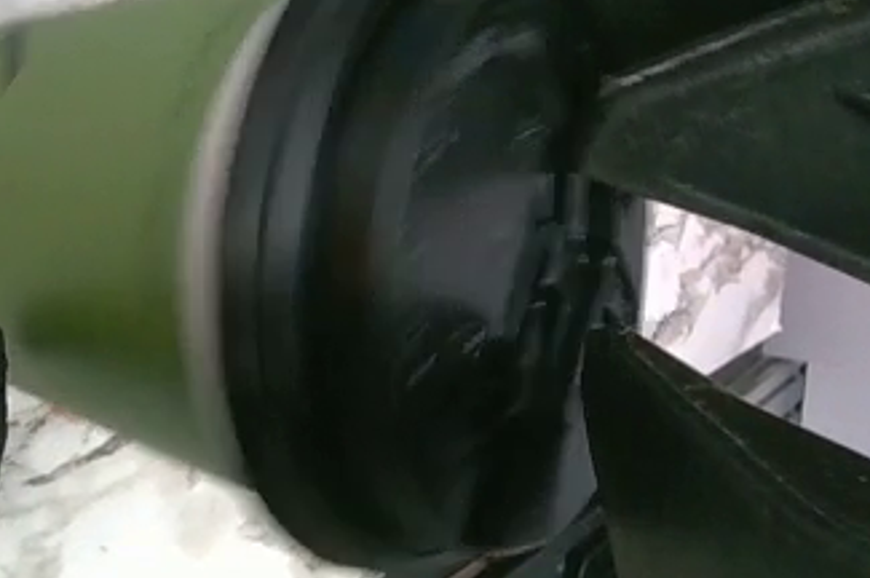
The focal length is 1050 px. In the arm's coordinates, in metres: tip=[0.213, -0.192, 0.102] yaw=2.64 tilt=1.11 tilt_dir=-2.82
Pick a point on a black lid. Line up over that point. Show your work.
Black lid: at (424, 268)
Spot straight below the gripper: (294, 348)
Error right in the picture ≈ -0.013 m (as if seen from straight overhead; perspective puts the point's pixel right of the landing spot)
Error up in the picture ≈ 0.017 m
Picture right, in the arm's axes = (cos(yaw), sin(yaw)) = (cos(2.64), sin(2.64)) = (-0.877, 0.481)
Picture up, in the arm's axes = (-sin(yaw), cos(yaw)) = (-0.481, -0.877)
Move = error right * picture right + error up * picture up = -0.013 * (-0.877, 0.481) + 0.017 * (-0.481, -0.877) = (0.003, -0.021) m
Target = tip + move = (0.213, -0.192) + (0.003, -0.021) = (0.216, -0.213) m
Distance to move = sqrt(0.003^2 + (-0.021)^2) = 0.021 m
Lined up before moving (within 0.02 m)? 0.021 >= 0.02, so no
